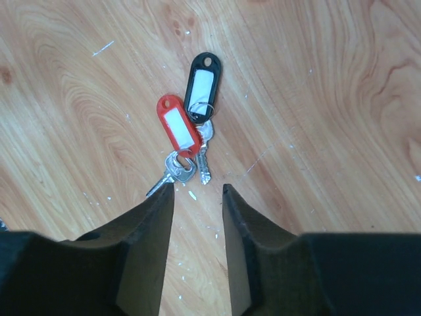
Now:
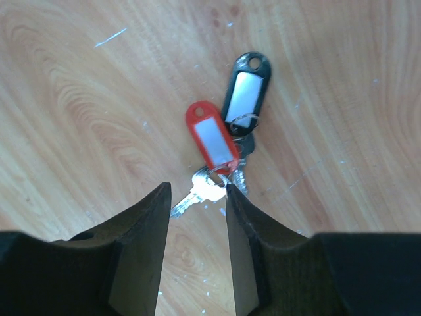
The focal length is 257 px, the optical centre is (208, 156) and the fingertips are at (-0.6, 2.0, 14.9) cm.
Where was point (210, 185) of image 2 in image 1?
[178, 168]
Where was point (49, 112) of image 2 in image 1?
[59, 108]
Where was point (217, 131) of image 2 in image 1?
[181, 120]
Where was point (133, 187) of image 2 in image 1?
[119, 171]
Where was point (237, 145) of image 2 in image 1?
[198, 132]
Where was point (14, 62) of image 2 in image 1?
[38, 72]
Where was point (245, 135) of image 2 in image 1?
[203, 122]
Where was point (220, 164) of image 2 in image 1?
[185, 149]
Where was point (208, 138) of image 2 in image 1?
[174, 126]
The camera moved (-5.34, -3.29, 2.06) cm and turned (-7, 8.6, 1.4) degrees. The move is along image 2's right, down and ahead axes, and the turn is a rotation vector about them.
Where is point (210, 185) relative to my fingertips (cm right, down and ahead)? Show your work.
In image 1: (178, 168)
Lens distortion: small
Without the rotation = (178, 168) rotated by (7, -8.6, -1.4) degrees = (138, 138)
Shift in x = 138 - 210 = -72 px
Pixels from centre = 138 - 208 = -70 px
Depth = (focal length · move right - pixels from centre · move ahead) / shift = (257 · (-5.34) - (-70) · 2.06) / (-72) = (-1372.38 - (-144.2)) / (-72) = -1228.18 / (-72) = 17.1 cm
Right of the camera = (x - centre x) · depth / focal length = (210 - 208) · 17.1 / 257 = 0.1 cm
Down from the camera = (y - centre y) · depth / focal length = (185 - 156) · 17.1 / 257 = 1.9 cm
Offset = (right, down, depth) - fingertips = (0.1, 1.9, 17.1) - (-0.6, 2.0, 14.9) = (0.7, -0.1, 2.2) cm
Between the fingers? maybe
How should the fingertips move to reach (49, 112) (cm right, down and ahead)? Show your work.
In image 1: (59, 108)
Lens distortion: small
Without the rotation = (59, 108) rotated by (7, -8.6, -1.4) degrees = (-6, 72)
Shift in x = -6 - 49 = -55 px
Pixels from centre = -6 - 208 = -214 px
Depth = (focal length · move right - pixels from centre · move ahead) / shift = (257 · (-5.34) - (-214) · 2.06) / (-55) = (-1372.38 - (-440.84)) / (-55) = -931.54 / (-55) = 16.9 cm
Right of the camera = (x - centre x) · depth / focal length = (49 - 208) · 16.9 / 257 = -10.5 cm
Down from the camera = (y - centre y) · depth / focal length = (112 - 156) · 16.9 / 257 = -2.9 cm
Offset = (right, down, depth) - fingertips = (-10.5, -2.9, 16.9) - (-0.6, 2.0, 14.9) = (-9.9, -4.9, 2.0) cm
Between the fingers? no
